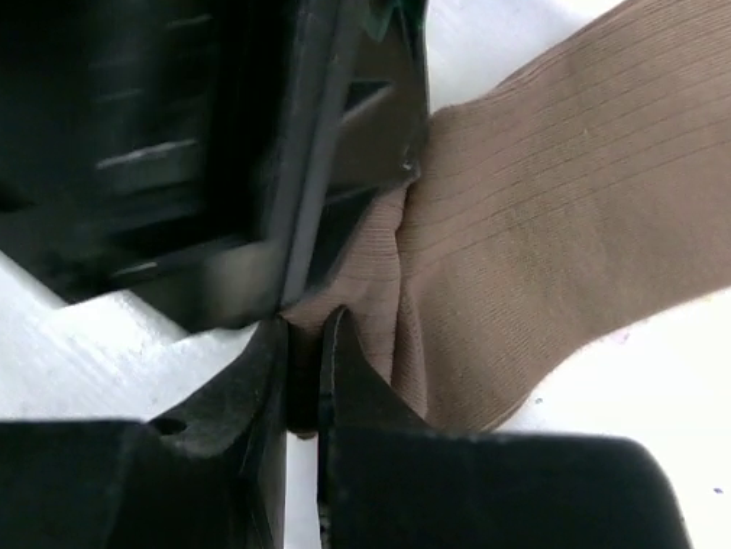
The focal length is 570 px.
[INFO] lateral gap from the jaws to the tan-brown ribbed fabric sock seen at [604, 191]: 8.0 cm right
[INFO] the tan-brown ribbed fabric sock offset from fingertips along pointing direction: 3.1 cm
